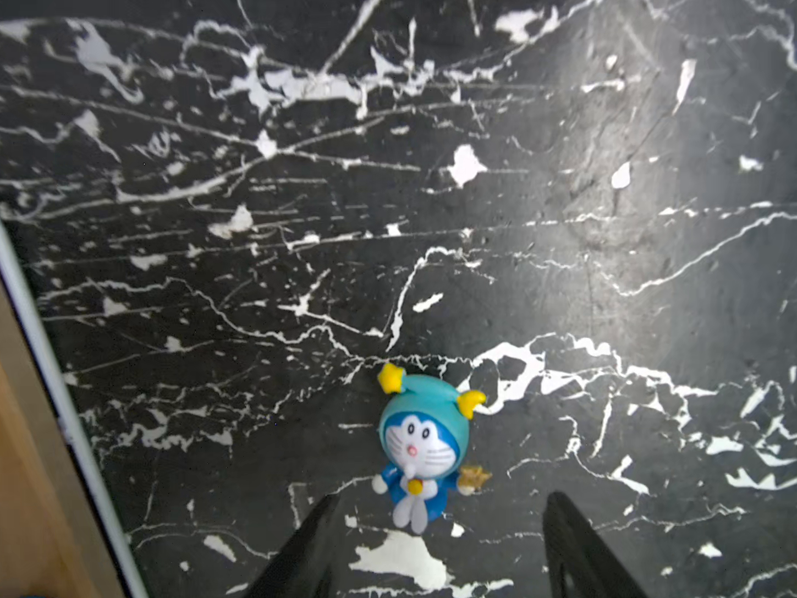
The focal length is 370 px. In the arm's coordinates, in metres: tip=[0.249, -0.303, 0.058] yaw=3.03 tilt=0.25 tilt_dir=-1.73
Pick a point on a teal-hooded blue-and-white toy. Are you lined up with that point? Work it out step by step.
Teal-hooded blue-and-white toy: pixel (423, 446)
Spot straight below the gripper: (448, 465)
Offset right in the image ≈ -0.008 m
Offset up in the image ≈ 0.007 m
Image right, in the arm's axes = (cos(yaw), sin(yaw)) = (cos(3.03), sin(3.03)) = (-0.994, 0.111)
Image up, in the arm's axes = (-sin(yaw), cos(yaw)) = (-0.111, -0.994)
Move = offset right · image right + offset up · image up = -0.008 · (-0.994, 0.111) + 0.007 · (-0.111, -0.994) = (0.007, -0.008) m
New position = tip + move = (0.249, -0.303) + (0.007, -0.008) = (0.256, -0.311) m
Distance to move = √(0.007² + (-0.008)²) = 0.011 m
Lined up (within 0.02 m)? 0.011 < 0.02, so yes
